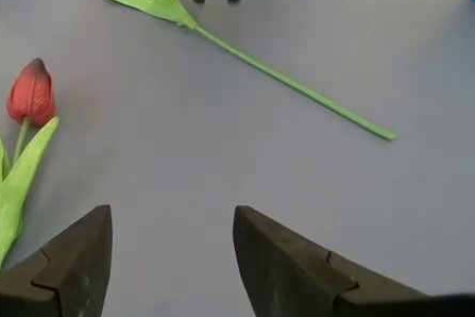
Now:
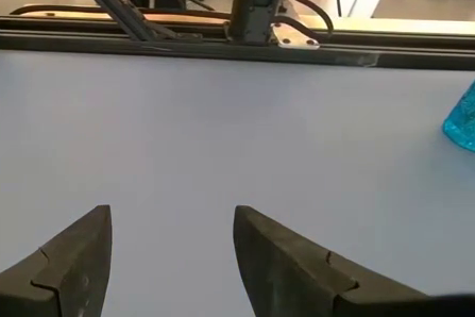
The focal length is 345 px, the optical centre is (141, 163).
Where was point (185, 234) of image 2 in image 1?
[214, 101]
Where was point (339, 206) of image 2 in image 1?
[361, 71]
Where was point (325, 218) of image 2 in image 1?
[348, 81]
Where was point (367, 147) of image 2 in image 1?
[390, 19]
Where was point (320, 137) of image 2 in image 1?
[342, 14]
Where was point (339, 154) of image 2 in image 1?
[361, 27]
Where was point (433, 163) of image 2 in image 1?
[458, 28]
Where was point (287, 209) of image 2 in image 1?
[310, 75]
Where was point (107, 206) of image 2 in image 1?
on the gripper
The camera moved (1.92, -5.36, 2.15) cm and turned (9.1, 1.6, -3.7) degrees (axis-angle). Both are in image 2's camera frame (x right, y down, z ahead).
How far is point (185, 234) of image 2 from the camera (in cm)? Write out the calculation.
In image 1: (214, 101)
Lens distortion: small
Corrected for the turn = (214, 101) rotated by (-9.1, -1.6, 3.7) degrees = (205, 161)
Disparity in y = 161 - 234 = -73 px
Pixels from centre = 161 - 163 = -2 px
Depth = (focal length · move down - pixels from centre · move ahead) / disparity = (345 · (-5.36) - (-2) · 2.15) / (-73) = (-1849.2 - (-4.3)) / (-73) = -1844.9 / (-73) = 25.3 cm
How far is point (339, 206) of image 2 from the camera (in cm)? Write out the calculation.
In image 1: (361, 71)
Lens distortion: small
Corrected for the turn = (361, 71) rotated by (-9.1, -1.6, 3.7) degrees = (346, 142)
Disparity in y = 142 - 206 = -64 px
Pixels from centre = 142 - 163 = -21 px
Depth = (focal length · move down - pixels from centre · move ahead) / disparity = (345 · (-5.36) - (-21) · 2.15) / (-64) = (-1849.2 - (-45.15)) / (-64) = -1804.05 / (-64) = 28.2 cm
